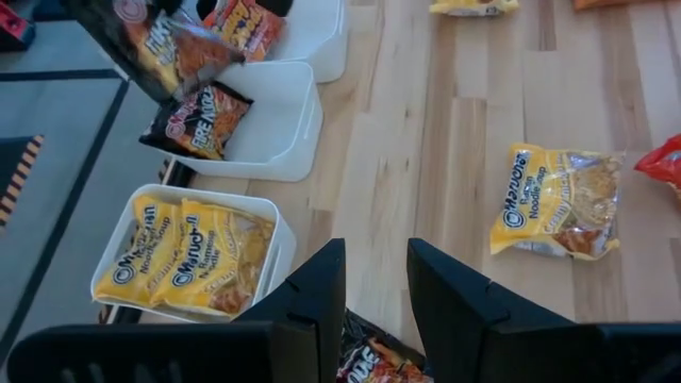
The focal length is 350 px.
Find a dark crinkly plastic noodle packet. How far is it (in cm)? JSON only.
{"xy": [171, 54], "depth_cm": 32.4}
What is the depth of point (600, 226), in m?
0.313
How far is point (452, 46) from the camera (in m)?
0.497
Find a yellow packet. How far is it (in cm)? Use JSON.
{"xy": [557, 217], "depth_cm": 33.2}
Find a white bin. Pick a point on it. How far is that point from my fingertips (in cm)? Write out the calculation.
Where the fingertips would meet: at (375, 255), depth ≈ 11.0 cm
White bin: at (282, 111), depth ≈ 51.3 cm
Ahead = object depth − fingertip depth = 51.3 − 11.0 = 40.3 cm
Right of the fingertips ≈ -10.1 cm
Down from the fingertips ≈ -14.4 cm
Straight-line distance = √(ahead² + right² + down²) = √(40.3² + (-10.1)² + (-14.4)²) = 44.0 cm
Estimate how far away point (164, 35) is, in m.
0.320
